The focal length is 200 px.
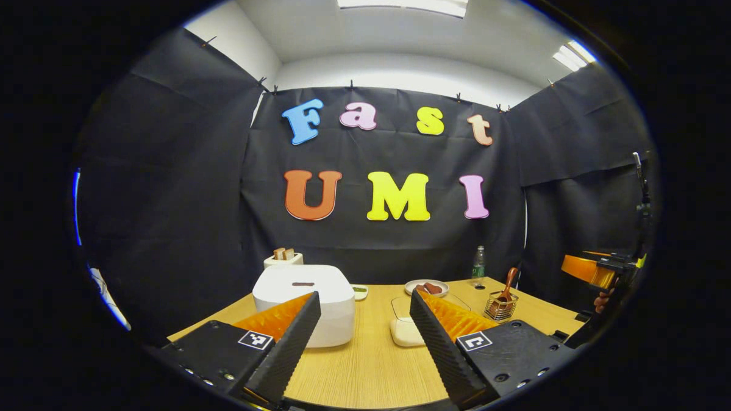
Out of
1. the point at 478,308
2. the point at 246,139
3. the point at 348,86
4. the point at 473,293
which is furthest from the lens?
the point at 348,86

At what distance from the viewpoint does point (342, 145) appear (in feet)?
3.380

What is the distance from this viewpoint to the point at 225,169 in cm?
82.9

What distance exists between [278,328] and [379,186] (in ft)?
3.139

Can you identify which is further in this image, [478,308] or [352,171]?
[352,171]

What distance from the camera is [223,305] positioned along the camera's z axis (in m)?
0.686

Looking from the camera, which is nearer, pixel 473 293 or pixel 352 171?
pixel 473 293

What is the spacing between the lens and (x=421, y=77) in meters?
1.100

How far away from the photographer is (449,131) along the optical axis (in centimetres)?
102.3

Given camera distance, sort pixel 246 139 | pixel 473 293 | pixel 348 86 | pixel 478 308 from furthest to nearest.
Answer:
pixel 348 86
pixel 246 139
pixel 473 293
pixel 478 308

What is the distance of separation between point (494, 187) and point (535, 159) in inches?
14.71

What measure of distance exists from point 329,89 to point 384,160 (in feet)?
2.257

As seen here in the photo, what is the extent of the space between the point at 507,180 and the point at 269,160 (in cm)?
140.2

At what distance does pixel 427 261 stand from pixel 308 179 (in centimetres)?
79.9

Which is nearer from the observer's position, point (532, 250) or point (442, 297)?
point (442, 297)

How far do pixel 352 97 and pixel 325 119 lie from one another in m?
0.245

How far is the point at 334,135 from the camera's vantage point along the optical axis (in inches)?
40.65

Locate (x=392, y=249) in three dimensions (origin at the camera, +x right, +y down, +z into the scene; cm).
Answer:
(13.7, 25.4, 97.1)

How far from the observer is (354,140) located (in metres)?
1.036

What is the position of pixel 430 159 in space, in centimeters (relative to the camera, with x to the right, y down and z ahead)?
(35.8, -29.4, 101.8)

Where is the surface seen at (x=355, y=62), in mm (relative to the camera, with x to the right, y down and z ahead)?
(-95, -1289, 1145)

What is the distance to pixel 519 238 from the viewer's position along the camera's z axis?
89.1 centimetres

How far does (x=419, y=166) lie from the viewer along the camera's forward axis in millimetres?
1020
